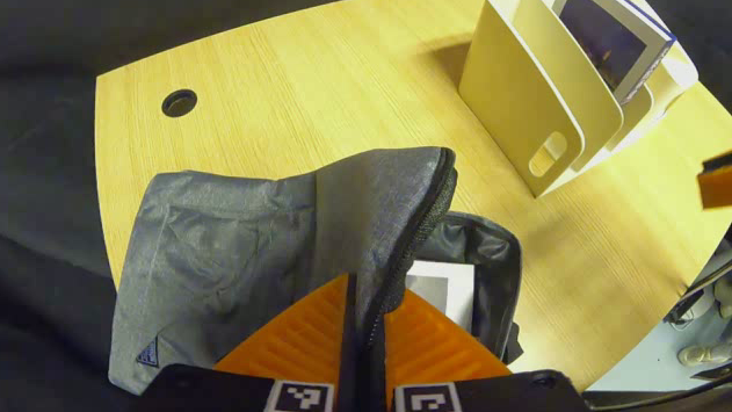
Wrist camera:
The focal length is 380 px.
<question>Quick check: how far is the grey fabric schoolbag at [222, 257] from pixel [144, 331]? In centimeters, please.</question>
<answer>around 13.1 cm</answer>
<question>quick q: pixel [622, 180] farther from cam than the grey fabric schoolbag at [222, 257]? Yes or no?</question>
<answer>yes</answer>
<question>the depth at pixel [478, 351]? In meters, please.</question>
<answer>around 0.098 m</answer>
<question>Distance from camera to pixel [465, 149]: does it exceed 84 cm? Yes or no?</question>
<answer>no</answer>
